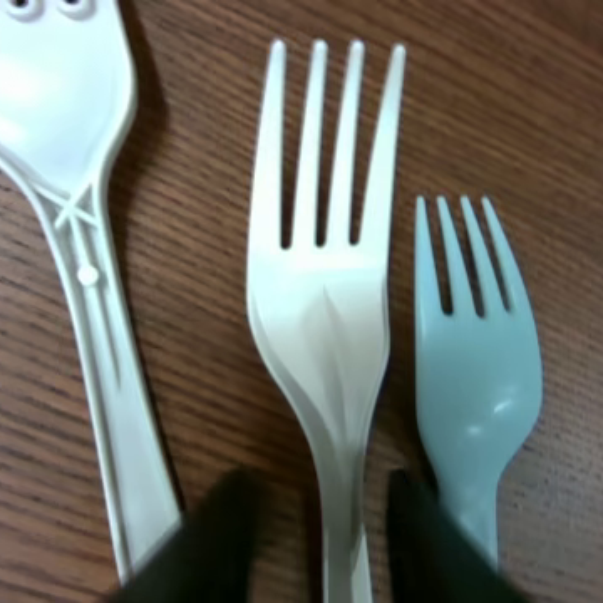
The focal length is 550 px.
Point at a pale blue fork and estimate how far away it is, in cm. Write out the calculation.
Pixel: (478, 350)
Opposite edges: (417, 381), (541, 381)
Apparent span = 541 - 417 = 124 px
Physical span: about 2.4 cm
Distance from the camera = focal length * physical span / apparent span = 550 * 2.4 / 124 = 10.6 cm
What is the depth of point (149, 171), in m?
0.095
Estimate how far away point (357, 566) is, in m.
0.105
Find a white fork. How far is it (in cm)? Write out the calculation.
Pixel: (317, 283)
Opposite edges: (249, 317), (388, 324)
Apparent span = sqrt((388 - 249)^2 + (324 - 317)^2) = 139 px
Physical span: about 2.6 cm
Distance from the camera = focal length * physical span / apparent span = 550 * 2.6 / 139 = 10.3 cm
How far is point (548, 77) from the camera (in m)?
0.116
